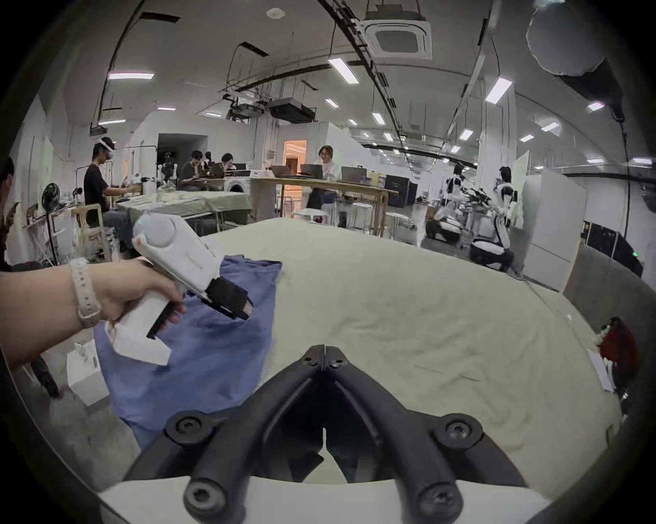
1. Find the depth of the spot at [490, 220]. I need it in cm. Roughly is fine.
Its depth is about 235 centimeters.
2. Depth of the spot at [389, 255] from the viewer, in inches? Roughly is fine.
The camera is 32 inches from the spot at [389, 255].
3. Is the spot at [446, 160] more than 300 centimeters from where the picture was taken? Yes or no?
Yes.
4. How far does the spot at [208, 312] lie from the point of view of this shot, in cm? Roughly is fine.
That's 35 centimeters.
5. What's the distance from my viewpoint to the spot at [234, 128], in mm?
The depth is 5715 millimeters.
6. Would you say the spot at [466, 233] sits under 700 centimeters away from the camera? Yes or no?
Yes.
